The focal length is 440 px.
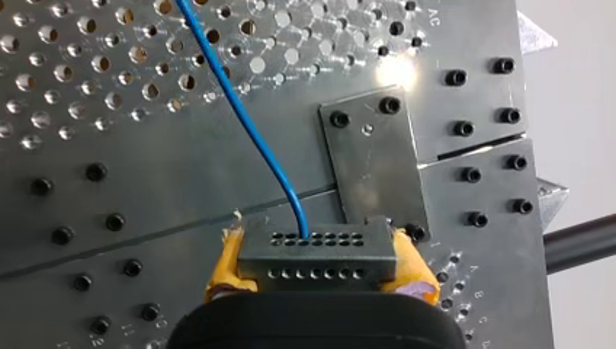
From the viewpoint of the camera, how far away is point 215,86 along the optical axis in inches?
9.58

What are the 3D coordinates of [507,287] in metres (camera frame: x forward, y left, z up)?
(0.298, -0.134, -0.068)

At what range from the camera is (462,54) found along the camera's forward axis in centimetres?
25.6

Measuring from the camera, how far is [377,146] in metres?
0.26

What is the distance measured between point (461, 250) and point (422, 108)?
0.321 ft

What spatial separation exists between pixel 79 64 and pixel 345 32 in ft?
0.47

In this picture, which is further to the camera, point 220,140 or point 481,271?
point 481,271

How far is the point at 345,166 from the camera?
25.9 cm

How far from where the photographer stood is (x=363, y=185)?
0.862ft

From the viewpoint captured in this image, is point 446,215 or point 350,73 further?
point 446,215

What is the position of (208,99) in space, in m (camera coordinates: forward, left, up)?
(0.245, 0.057, 0.049)

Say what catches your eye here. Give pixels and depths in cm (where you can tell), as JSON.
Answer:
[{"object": "dark grey connector", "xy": [317, 255]}, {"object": "small dark plate", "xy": [371, 163], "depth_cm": 26.0}, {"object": "blue cable", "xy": [240, 109]}]

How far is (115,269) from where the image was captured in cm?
26.1

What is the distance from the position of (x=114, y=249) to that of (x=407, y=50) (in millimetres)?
206

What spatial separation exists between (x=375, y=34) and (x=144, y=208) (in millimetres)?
166

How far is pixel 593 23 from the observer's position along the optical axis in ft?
0.97

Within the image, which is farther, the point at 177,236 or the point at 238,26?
the point at 177,236

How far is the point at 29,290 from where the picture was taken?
25.8 centimetres
